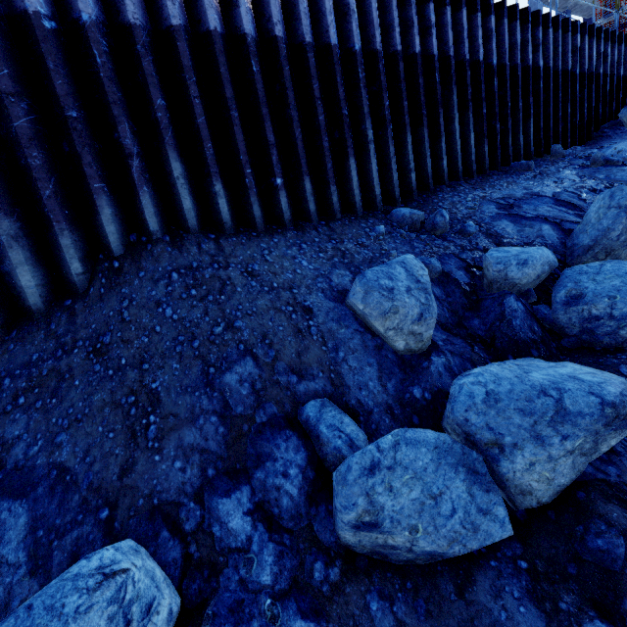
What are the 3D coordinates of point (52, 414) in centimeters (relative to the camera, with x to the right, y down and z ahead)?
(-261, 101, 313)

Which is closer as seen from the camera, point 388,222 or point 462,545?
point 462,545

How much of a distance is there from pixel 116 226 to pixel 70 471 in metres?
2.85

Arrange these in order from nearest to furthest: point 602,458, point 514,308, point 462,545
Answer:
point 462,545, point 602,458, point 514,308

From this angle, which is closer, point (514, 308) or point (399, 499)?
point (399, 499)

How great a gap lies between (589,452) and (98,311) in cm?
498

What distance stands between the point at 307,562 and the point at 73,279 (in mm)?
4040

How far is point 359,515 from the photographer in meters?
2.24

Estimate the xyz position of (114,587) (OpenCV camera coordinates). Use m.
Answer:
(-1.19, 1.64, 1.87)

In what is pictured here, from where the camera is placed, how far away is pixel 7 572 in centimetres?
243

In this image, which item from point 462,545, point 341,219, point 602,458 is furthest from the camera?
point 341,219

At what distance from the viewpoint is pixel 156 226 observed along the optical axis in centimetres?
426

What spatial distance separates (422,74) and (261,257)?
17.6 feet

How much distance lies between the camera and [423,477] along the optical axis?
2348 mm

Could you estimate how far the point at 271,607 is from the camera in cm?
223

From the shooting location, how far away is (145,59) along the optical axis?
13.0 feet

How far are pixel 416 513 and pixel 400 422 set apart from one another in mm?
950

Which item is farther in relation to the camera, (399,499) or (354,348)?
(354,348)

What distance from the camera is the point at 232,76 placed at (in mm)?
4574

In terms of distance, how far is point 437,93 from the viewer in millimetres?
6457

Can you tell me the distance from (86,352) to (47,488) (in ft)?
4.41

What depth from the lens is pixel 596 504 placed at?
231 centimetres

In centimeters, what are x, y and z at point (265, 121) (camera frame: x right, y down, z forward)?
(-74, -294, 480)
